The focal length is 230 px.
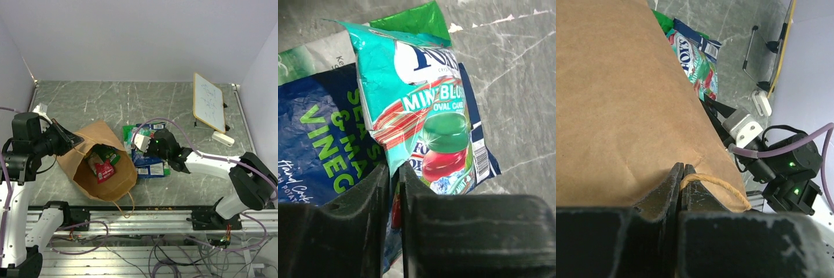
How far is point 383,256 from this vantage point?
0.126 meters

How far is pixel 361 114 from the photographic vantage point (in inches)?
5.84

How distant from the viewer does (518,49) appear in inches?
13.97

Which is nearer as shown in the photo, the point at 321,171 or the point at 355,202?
the point at 355,202

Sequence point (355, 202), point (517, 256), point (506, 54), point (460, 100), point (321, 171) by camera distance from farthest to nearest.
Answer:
point (506, 54) → point (460, 100) → point (321, 171) → point (355, 202) → point (517, 256)

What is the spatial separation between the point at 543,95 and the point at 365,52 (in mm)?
376

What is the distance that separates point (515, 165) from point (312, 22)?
1.086 feet

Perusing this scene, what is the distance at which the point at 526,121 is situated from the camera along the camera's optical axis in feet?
1.233

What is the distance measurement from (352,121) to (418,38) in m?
0.091

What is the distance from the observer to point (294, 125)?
127 mm

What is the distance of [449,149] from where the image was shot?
17.1 cm

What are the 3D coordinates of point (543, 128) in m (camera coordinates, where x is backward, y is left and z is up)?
(-0.406, -0.218, 0.018)

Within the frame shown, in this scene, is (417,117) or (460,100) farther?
(460,100)

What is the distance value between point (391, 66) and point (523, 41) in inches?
12.49

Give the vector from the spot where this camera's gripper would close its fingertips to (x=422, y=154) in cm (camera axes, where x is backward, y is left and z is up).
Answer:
(-0.5, -1.5, 0.5)

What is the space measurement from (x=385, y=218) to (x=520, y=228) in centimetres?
10.2

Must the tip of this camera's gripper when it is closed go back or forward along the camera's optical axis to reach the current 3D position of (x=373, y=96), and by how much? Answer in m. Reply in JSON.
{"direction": "back", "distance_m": 0.027}

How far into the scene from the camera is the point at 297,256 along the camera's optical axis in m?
0.033

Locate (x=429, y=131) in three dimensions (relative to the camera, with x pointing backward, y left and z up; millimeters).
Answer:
(-157, -8, 5)

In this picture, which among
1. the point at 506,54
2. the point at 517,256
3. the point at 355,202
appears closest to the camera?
the point at 517,256

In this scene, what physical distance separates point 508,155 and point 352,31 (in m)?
0.304

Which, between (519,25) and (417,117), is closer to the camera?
(417,117)

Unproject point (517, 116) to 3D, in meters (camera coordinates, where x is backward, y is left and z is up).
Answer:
(-0.359, -0.154, 0.035)

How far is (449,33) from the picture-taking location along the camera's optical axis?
27.4cm

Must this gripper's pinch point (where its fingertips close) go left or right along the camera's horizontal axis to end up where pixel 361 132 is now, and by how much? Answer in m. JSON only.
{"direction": "left", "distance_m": 0.025}

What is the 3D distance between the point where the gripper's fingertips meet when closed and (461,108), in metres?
0.066

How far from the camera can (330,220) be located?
0.135 ft
